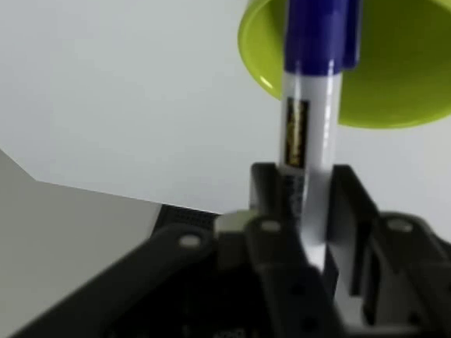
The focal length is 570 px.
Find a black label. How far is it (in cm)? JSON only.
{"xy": [294, 153], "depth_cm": 15.4}
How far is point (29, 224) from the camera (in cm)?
105.6
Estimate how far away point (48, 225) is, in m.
1.048
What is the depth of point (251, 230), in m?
0.128
